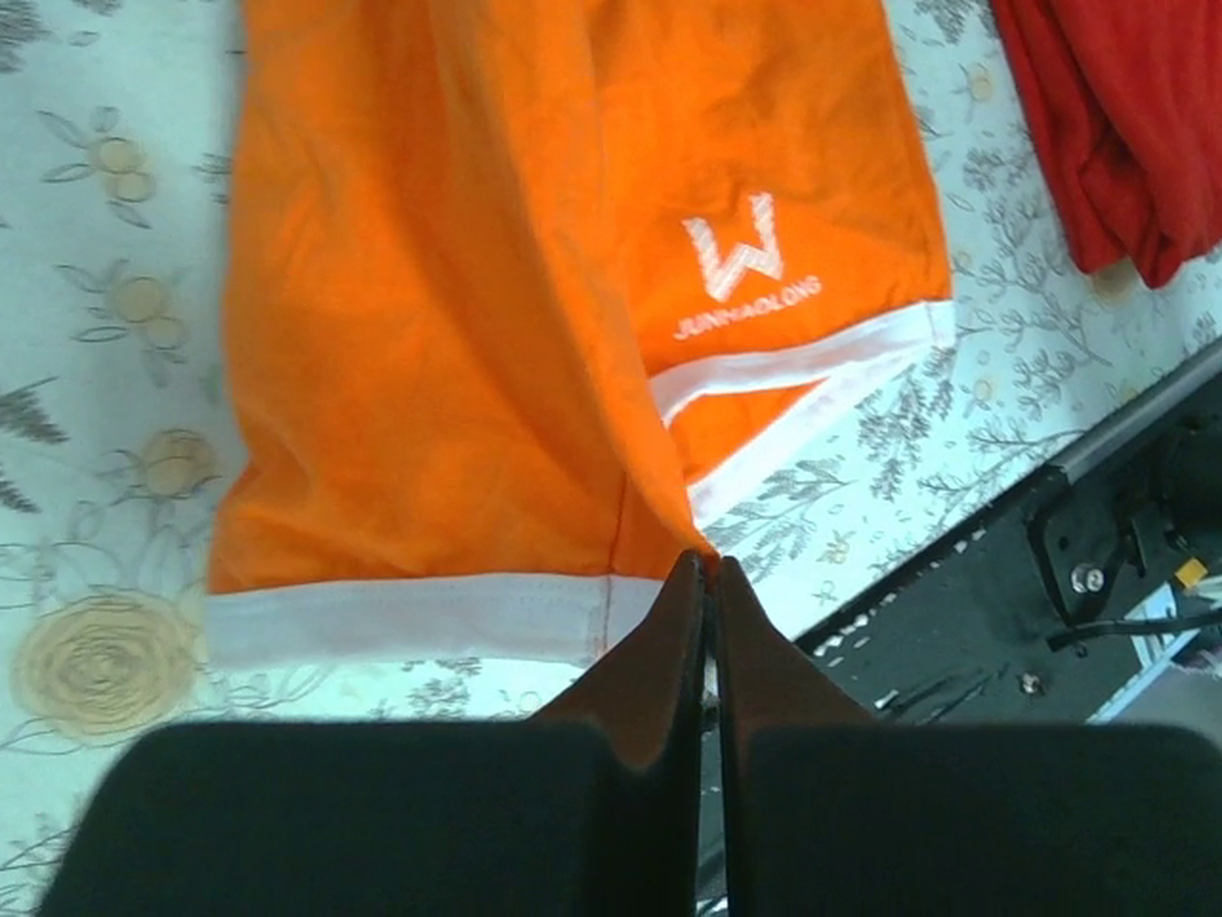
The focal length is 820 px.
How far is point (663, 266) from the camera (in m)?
0.270
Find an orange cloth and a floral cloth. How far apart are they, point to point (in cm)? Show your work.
Orange cloth: pixel (499, 253), depth ≈ 22.1 cm
Floral cloth: pixel (77, 453), depth ≈ 21.2 cm
Gap across the image ≈ 12.1 cm
Depth gap = 22.1 - 21.2 = 0.9 cm
Distance = √(gap across the image² + depth gap²) = √(12.1² + 0.9²) = 12.1 cm
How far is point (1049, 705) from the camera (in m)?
0.375
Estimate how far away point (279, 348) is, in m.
0.217
